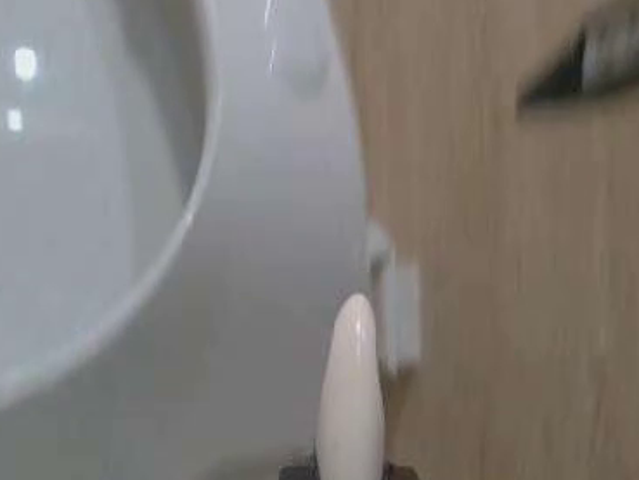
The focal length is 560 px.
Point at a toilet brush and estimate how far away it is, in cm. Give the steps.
Pixel: (350, 421)
Edges: (319, 421), (383, 421)
Apparent size = 383 - 319 = 64 px
Real size ≈ 2.0 cm
Distance = focal length * real size / apparent size = 560 * 2.0 / 64 = 17.5 cm
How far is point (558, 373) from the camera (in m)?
0.520
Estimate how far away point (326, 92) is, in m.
0.286
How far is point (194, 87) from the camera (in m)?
0.291
